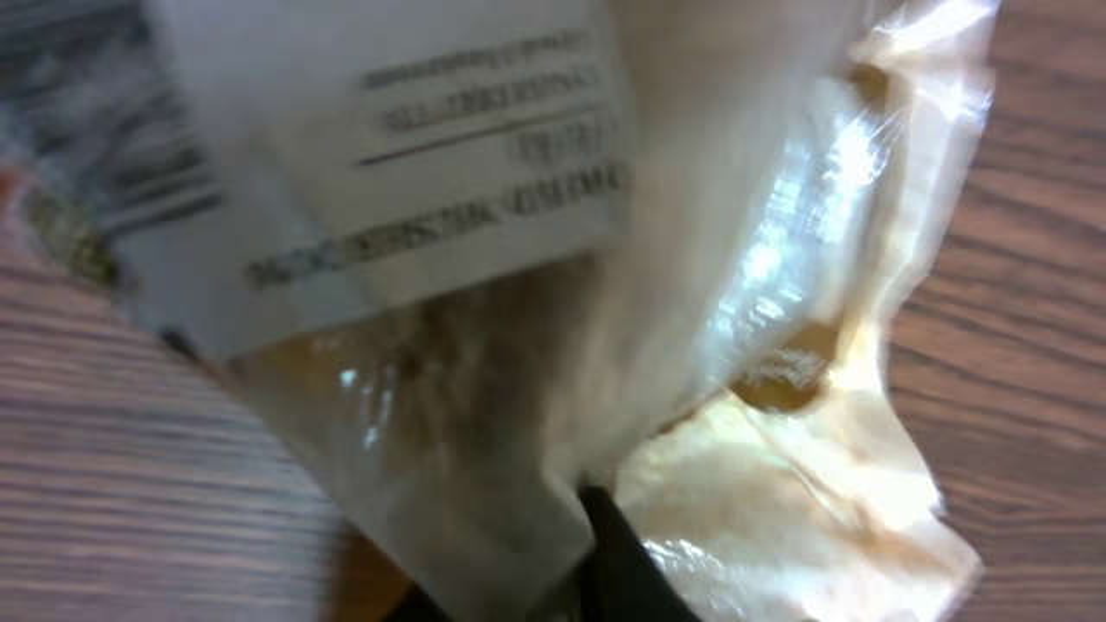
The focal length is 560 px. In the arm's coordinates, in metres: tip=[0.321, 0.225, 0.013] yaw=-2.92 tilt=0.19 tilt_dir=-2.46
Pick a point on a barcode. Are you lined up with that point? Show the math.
Barcode: pixel (94, 114)
Going straight down, the gripper lands at: (534, 462)
Error right in the image ≈ -0.064 m
Error up in the image ≈ 0.064 m
Image right, in the arm's axes = (cos(yaw), sin(yaw)) = (cos(-2.92), sin(-2.92)) = (-0.976, -0.220)
Image up, in the arm's axes = (-sin(yaw), cos(yaw)) = (0.220, -0.976)
Move = error right · image right + error up · image up = -0.064 · (-0.976, -0.220) + 0.064 · (0.220, -0.976) = (0.077, -0.048) m
Goal = tip + move = (0.321, 0.225) + (0.077, -0.048) = (0.398, 0.177) m
Distance to move = √(0.077² + (-0.048)²) = 0.091 m
Lined up (within 0.02 m)? 0.091 ≥ 0.02, so no
